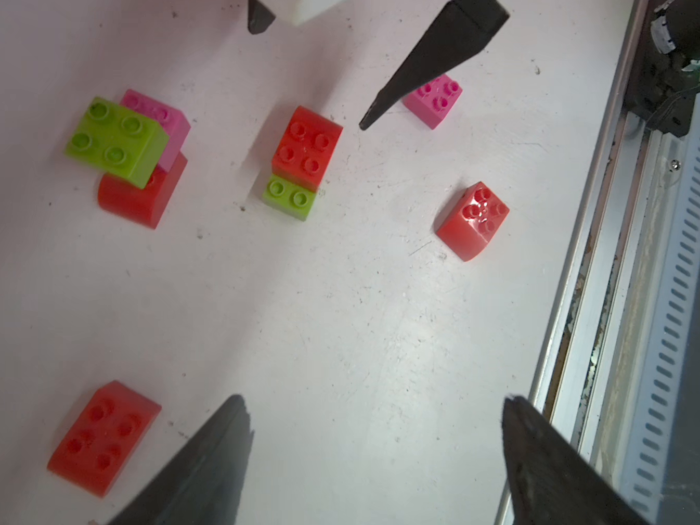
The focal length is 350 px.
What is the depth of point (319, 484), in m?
0.219
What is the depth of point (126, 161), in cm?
17.0
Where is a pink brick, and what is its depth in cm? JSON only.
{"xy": [175, 124], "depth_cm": 19.9}
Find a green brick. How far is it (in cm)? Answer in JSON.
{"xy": [119, 141], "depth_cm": 17.3}
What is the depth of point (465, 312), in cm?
26.2
